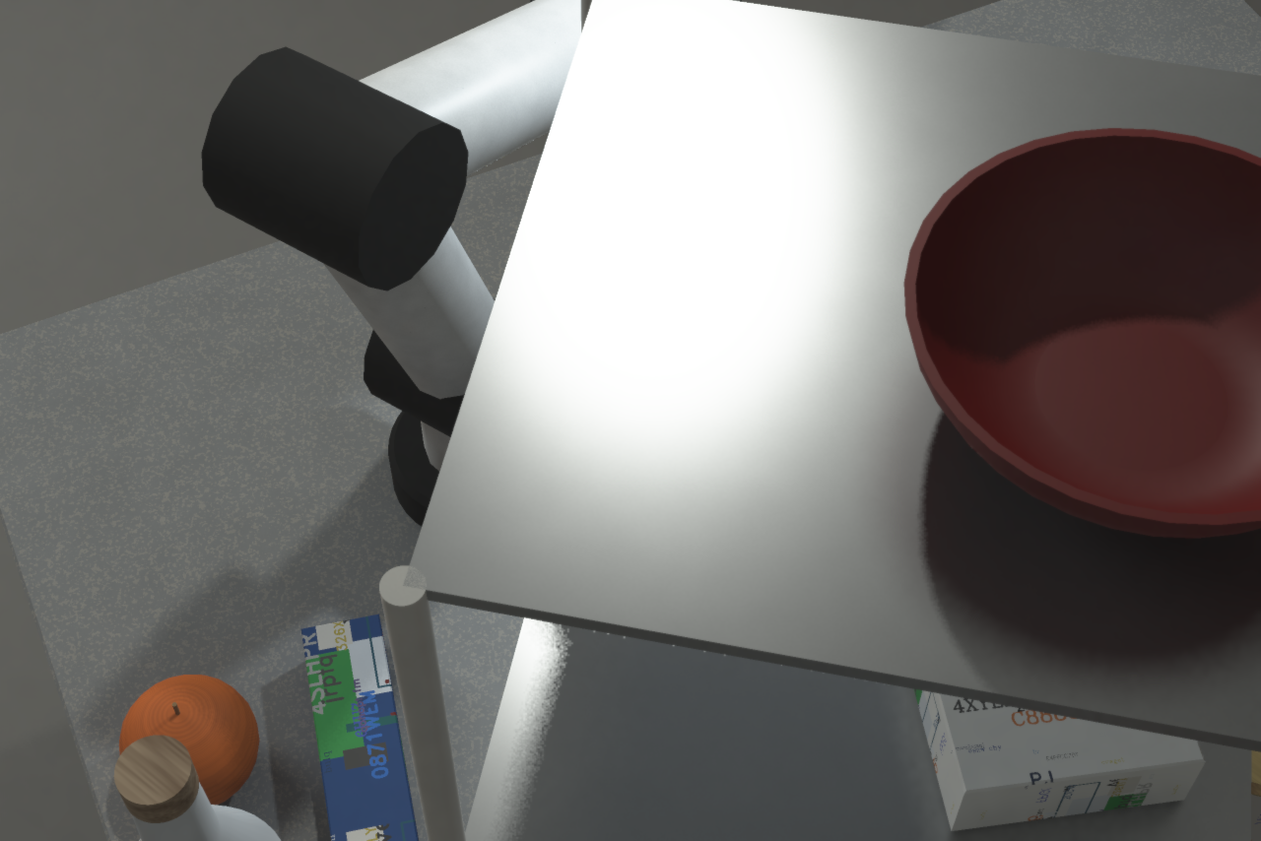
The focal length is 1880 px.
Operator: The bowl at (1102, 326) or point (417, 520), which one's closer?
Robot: The bowl at (1102, 326)
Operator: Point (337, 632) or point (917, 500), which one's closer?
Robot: Point (917, 500)
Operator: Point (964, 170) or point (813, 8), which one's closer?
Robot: Point (964, 170)
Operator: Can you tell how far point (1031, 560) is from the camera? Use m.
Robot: 0.49 m
